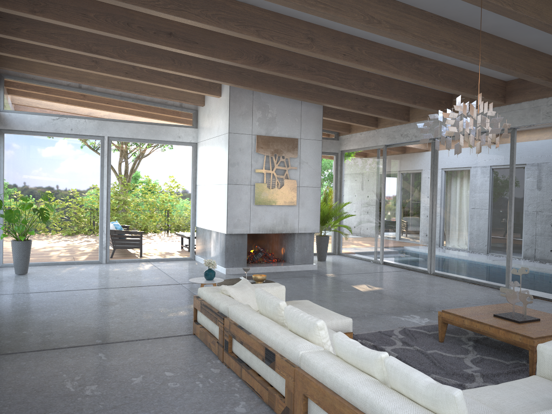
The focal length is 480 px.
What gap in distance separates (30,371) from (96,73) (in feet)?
19.6

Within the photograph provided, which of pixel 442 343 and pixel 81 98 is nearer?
pixel 442 343

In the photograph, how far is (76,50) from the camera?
729 centimetres

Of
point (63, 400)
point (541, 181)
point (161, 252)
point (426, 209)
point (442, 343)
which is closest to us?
point (63, 400)

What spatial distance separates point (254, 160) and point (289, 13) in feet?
11.7

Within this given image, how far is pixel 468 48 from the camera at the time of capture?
5.98 meters

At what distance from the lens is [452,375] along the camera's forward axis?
409 centimetres

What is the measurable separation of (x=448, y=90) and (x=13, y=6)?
6.20 m

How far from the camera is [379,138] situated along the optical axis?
11041 mm

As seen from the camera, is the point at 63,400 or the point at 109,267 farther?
the point at 109,267

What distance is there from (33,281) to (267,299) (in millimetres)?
5627

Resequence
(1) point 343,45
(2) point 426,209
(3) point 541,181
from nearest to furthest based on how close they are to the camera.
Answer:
(1) point 343,45
(2) point 426,209
(3) point 541,181

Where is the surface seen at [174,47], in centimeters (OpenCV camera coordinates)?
(-143, -225, 674)

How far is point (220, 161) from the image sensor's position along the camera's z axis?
9.40 meters

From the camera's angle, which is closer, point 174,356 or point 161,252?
point 174,356

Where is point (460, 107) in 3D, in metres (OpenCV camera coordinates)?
(1.58, -0.85, 4.09)

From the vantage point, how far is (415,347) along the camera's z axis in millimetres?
4792

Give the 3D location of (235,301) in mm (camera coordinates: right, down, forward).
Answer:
(-379, 882, 4457)

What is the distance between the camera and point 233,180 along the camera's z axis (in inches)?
357

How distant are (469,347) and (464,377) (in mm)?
866

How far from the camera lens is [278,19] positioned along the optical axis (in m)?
6.14

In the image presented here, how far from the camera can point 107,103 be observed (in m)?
10.1

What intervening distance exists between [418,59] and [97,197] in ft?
22.5
